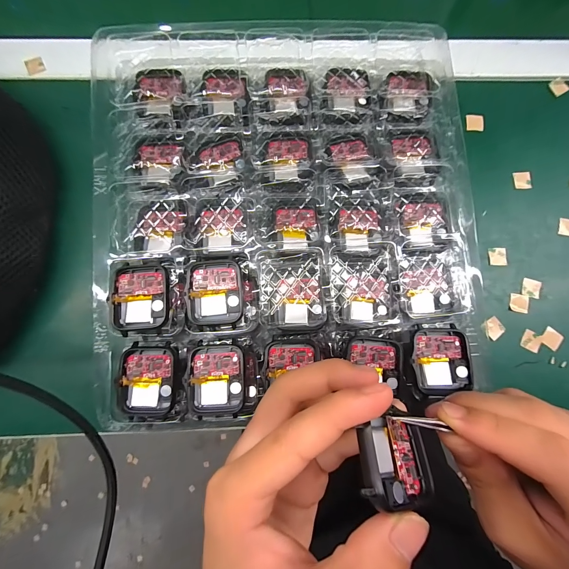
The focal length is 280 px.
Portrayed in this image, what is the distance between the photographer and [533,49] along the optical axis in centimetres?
26.5

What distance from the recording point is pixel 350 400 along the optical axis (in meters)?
0.11

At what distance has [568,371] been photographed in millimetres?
225

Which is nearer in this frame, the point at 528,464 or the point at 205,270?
the point at 528,464

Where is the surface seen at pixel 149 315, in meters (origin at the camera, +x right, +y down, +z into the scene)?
(-0.089, 0.020, 0.183)

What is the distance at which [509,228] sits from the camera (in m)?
0.24

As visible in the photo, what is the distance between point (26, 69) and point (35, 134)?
7.8 cm

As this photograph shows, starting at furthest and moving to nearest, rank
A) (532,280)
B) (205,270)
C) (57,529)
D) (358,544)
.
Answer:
1. (57,529)
2. (532,280)
3. (205,270)
4. (358,544)

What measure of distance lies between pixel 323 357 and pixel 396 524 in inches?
3.81

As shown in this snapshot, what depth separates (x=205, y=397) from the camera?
0.18m

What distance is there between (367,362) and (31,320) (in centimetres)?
25.6

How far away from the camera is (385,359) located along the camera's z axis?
0.606ft

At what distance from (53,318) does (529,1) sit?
142.3 centimetres

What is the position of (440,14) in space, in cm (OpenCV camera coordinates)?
(33.2, -57.5, 59.1)

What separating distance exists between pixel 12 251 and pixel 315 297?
8.54 inches

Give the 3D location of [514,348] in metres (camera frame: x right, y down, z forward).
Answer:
(0.189, 0.052, 0.228)

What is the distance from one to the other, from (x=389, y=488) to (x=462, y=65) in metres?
0.35

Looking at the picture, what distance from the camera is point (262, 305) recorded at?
0.19 meters

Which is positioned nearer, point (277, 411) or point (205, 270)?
point (277, 411)

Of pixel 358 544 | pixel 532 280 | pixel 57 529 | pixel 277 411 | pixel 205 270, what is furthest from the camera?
pixel 57 529

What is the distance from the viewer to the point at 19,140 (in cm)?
21.1

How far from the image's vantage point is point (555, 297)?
0.771 ft

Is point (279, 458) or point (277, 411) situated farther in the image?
point (277, 411)
